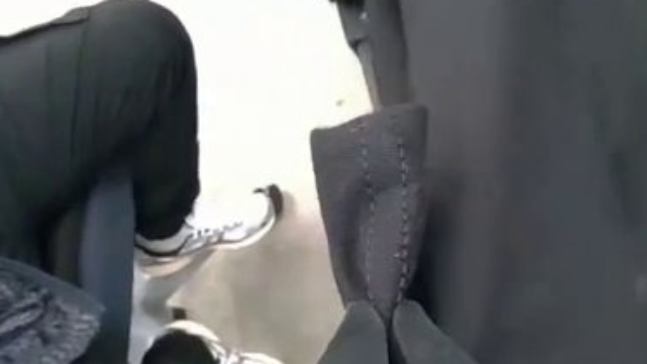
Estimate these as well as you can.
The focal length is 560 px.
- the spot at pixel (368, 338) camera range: 8.5 centimetres.
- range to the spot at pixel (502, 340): 19.8 centimetres.
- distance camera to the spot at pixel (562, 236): 19.9 centimetres.
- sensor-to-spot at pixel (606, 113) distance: 20.4 centimetres.
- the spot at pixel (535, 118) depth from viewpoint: 21.4 centimetres.
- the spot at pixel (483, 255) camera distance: 20.8 centimetres.
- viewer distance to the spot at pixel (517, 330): 19.6 centimetres.
